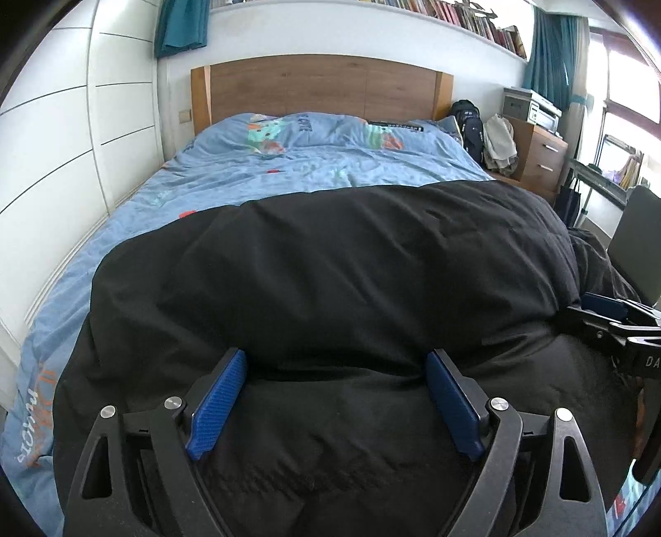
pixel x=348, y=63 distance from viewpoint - 1026 millimeters.
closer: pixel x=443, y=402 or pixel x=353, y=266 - Pixel x=443, y=402.
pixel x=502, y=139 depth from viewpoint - 1156 millimeters.
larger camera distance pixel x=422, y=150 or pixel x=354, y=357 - Pixel x=422, y=150.
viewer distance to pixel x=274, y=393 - 97 millimeters.
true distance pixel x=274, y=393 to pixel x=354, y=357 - 38 millimeters.
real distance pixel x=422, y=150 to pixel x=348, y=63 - 699 millimeters.
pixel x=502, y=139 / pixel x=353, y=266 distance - 1733 millimeters.
